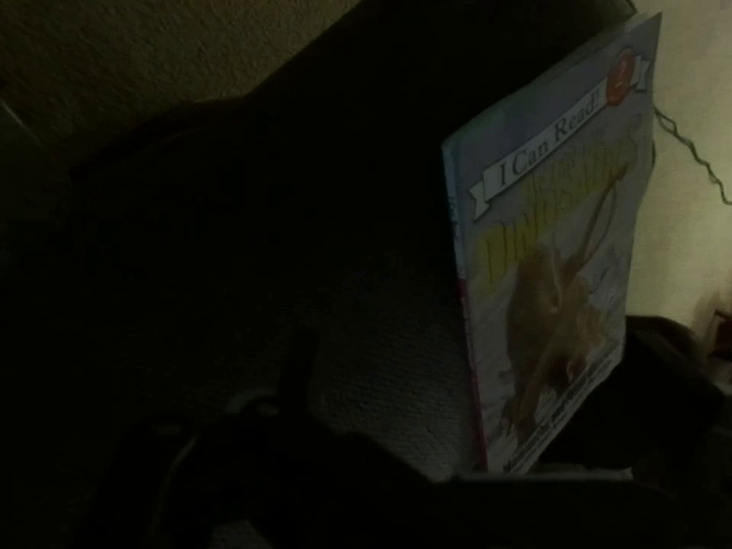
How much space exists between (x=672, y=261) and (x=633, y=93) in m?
2.283

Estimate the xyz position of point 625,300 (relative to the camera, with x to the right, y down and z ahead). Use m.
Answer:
(0.169, 0.017, 0.363)

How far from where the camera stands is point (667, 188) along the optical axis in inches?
79.95

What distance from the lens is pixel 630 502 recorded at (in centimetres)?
9.0

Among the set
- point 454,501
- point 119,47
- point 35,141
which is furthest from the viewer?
point 119,47

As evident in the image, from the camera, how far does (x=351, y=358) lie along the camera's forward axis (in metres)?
0.227

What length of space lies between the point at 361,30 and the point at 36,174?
0.172m

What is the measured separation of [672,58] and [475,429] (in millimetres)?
1908

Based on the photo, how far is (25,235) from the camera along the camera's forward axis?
257mm

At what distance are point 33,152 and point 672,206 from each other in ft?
7.464

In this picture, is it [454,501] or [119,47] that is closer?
[454,501]

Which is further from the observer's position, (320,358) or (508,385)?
(508,385)

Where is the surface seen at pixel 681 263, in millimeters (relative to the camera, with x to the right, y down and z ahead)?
(1317, -45, 2331)

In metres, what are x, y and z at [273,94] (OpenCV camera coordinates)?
(-0.046, -0.091, 0.283)

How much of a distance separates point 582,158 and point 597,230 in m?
0.052

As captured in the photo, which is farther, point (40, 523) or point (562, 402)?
point (562, 402)

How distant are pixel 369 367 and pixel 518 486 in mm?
138

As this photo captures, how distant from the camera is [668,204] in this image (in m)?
2.085

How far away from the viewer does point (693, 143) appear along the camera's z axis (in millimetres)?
2056

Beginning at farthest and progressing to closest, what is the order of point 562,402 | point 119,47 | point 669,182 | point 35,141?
1. point 669,182
2. point 119,47
3. point 562,402
4. point 35,141

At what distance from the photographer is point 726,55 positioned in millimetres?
2006

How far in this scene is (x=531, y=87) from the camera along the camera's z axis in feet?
0.728

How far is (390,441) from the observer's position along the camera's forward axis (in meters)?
0.244
